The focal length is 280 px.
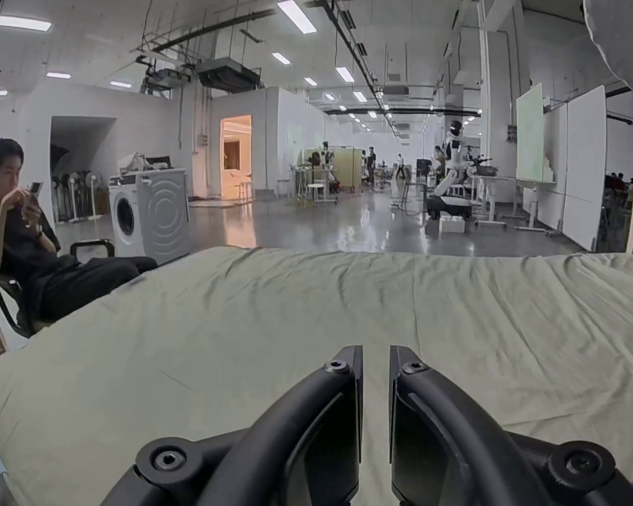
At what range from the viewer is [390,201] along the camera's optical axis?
5.789m

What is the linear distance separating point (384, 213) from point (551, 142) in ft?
9.866

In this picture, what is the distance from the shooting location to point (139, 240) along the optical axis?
84.09 inches

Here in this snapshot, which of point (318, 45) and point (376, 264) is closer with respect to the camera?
point (376, 264)

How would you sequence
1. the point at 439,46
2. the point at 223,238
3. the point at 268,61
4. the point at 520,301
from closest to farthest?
the point at 520,301, the point at 223,238, the point at 439,46, the point at 268,61

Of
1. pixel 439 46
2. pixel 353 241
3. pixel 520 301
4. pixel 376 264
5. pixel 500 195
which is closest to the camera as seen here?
pixel 520 301

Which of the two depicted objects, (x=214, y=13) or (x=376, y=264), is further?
(x=214, y=13)

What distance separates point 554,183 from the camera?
104.54 inches

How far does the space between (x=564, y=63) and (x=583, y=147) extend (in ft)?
18.007

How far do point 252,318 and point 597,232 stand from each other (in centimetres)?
302.8

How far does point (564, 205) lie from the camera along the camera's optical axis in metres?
2.460

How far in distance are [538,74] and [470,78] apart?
1.891 m

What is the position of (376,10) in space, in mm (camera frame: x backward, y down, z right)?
(-4835, -5749, 1095)

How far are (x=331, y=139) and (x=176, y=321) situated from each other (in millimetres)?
7608

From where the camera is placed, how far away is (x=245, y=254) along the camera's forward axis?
109.0 cm

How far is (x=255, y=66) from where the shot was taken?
6.437m

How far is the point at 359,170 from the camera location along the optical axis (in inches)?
277.59

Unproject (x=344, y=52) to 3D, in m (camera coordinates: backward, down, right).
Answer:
(-6.048, -5.224, 0.486)

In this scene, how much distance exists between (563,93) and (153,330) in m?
8.875

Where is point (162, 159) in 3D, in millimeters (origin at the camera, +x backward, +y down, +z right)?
(-6544, -2301, -4182)

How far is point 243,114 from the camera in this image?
268.68 inches

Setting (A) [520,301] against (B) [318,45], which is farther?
(B) [318,45]

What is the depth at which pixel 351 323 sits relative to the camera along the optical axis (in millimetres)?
583
